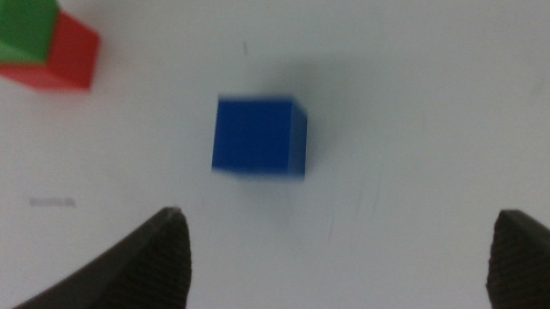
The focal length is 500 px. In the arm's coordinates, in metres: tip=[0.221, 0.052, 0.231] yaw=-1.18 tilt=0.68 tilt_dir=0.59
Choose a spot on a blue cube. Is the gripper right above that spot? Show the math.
Blue cube: pixel (257, 137)
Spot straight below the gripper: (376, 264)
Gap right in the image ≈ -0.067 m
Gap up in the image ≈ 0.074 m
Image right, in the arm's axes = (cos(yaw), sin(yaw)) = (cos(-1.18), sin(-1.18)) = (0.381, -0.925)
Image up, in the arm's axes = (-sin(yaw), cos(yaw)) = (0.925, 0.381)
Move = gap right × image right + gap up × image up = -0.067 × (0.381, -0.925) + 0.074 × (0.925, 0.381) = (0.043, 0.090) m
Goal = tip + move = (0.221, 0.052) + (0.043, 0.090) = (0.264, 0.142) m
Length of the move = √(0.043² + 0.090²) = 0.100 m
Lined up (within 0.02 m)? 0.100 ≥ 0.02, so no
